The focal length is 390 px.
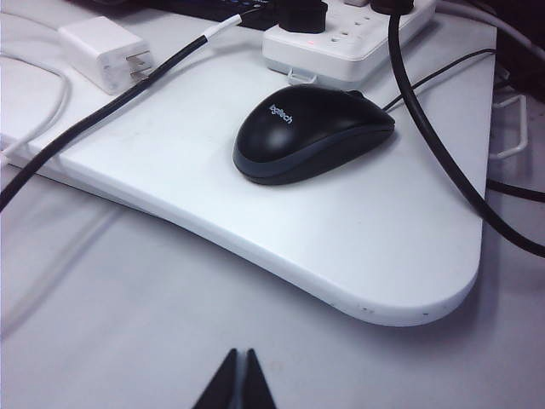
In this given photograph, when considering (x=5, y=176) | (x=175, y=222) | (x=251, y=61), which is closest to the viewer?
(x=175, y=222)

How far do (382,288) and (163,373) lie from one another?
117 mm

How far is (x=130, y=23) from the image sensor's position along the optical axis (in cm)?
39.7

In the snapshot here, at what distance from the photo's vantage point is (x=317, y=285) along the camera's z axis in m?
0.185

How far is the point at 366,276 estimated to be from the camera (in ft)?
0.606

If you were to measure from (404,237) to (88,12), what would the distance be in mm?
408

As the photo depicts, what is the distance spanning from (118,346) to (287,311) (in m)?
0.092

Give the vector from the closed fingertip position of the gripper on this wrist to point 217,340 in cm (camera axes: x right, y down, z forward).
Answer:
(-2.3, 3.7, 11.3)

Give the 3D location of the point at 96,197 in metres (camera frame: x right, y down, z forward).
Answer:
(-0.129, -0.004, 0.277)

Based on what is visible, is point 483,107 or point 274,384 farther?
point 483,107

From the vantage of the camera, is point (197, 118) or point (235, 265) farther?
point (197, 118)

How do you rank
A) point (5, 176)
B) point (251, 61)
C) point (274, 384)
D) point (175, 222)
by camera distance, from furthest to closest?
point (251, 61), point (5, 176), point (175, 222), point (274, 384)

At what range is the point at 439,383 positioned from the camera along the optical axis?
0.199 metres

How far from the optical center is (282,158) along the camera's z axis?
21.7 cm

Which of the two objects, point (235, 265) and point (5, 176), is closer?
point (235, 265)

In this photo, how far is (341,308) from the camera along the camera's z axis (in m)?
0.183

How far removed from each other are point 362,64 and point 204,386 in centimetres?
23.8

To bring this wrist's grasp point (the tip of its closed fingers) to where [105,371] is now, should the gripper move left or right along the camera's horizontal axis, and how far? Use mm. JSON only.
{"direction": "left", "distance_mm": 78}

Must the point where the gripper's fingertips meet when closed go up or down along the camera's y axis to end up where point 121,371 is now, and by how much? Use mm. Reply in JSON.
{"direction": "down", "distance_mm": 48}

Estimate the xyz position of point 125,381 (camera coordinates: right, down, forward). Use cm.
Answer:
(-7.5, 8.8, 19.3)

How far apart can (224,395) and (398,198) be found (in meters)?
0.167

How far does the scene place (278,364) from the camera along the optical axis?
20.1 cm

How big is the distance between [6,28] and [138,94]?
210 millimetres

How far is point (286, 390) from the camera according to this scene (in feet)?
0.631

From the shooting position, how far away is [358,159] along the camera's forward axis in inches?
9.60

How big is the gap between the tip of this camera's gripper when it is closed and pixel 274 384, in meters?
0.112

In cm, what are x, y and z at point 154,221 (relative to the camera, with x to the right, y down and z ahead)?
(-8.4, 1.2, 26.6)
